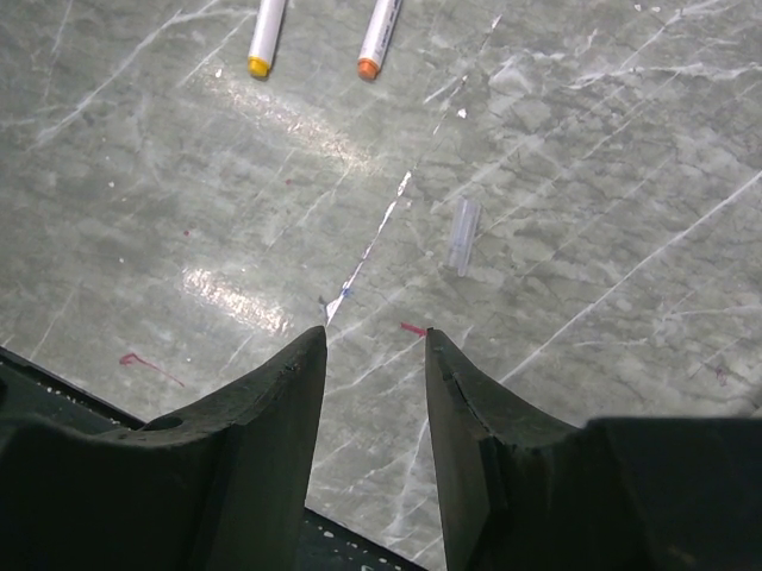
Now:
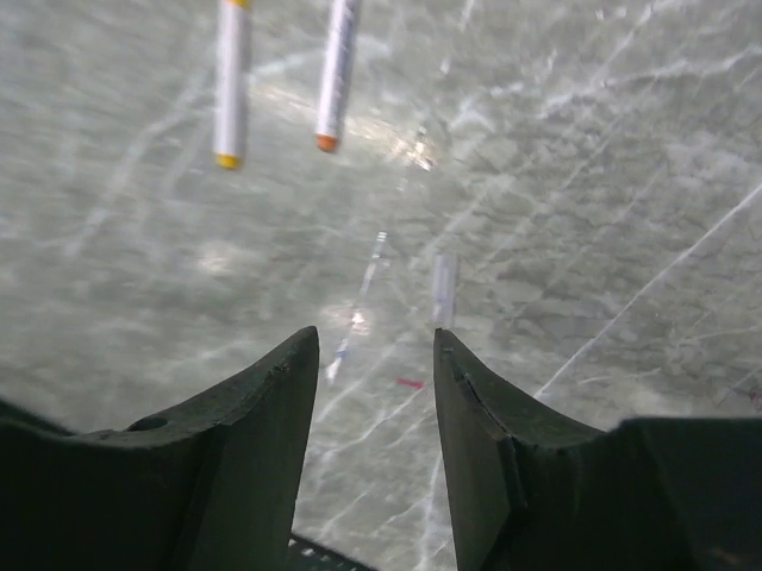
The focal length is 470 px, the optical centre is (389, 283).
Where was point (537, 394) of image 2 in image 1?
[535, 354]
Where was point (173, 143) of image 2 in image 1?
[195, 38]
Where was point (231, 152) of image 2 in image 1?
[265, 59]
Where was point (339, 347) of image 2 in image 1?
[345, 284]
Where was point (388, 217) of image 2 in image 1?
[418, 157]
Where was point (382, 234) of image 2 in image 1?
[409, 173]
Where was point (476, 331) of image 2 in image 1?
[487, 283]
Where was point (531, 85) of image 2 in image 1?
[571, 56]
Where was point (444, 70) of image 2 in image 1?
[494, 26]
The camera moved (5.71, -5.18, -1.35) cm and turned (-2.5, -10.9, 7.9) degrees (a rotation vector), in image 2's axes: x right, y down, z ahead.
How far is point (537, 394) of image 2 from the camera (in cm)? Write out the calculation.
Match in image 1: (535, 354)
Lens distortion: small
With the camera's turn undone = (535, 354) rotated by (2.5, 10.9, -7.9) degrees = (647, 309)
Disparity in x = 647 - 537 = 110 px
Pixels from centre = 647 - 389 = 258 px
Depth = (focal length × move right - pixels from centre × move ahead) / disparity = (470 × 5.71 - 258 × (-1.35)) / 110 = (2683.7 - (-348.3)) / 110 = 3032 / 110 = 27.6 cm
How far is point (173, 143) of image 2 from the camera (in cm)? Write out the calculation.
Match in image 1: (195, 38)
Lens distortion: small
With the camera's turn undone = (195, 38) rotated by (2.5, 10.9, -7.9) degrees = (259, 50)
Disparity in y = 50 - 143 = -93 px
Pixels from centre = 50 - 283 = -233 px
Depth = (focal length × move down - pixels from centre × move ahead) / disparity = (470 × (-5.18) - (-233) × (-1.35)) / (-93) = (-2434.6 - 314.55) / (-93) = -2749.15 / (-93) = 29.6 cm
